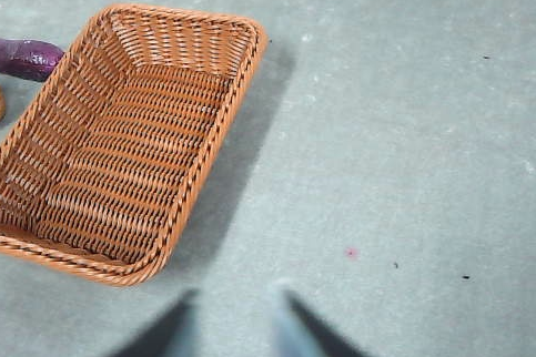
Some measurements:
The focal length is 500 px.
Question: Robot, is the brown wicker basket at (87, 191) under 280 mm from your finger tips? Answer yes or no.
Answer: No

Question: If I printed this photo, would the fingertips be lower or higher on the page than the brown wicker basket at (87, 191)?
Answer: Lower

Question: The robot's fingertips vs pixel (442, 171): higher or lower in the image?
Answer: Lower

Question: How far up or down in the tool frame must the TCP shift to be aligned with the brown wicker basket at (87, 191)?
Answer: 88 mm down

